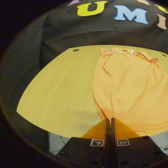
the surface at (154, 87) distance to camera	16.2 cm.
Distance (the black cloth wall @ (105, 34), the orange shirt @ (133, 88))	74.9 cm.
depth at the black cloth wall @ (105, 34)	62.0 cm.
more distant of the orange shirt @ (133, 88) / the surface at (134, 51)	The surface at (134, 51).
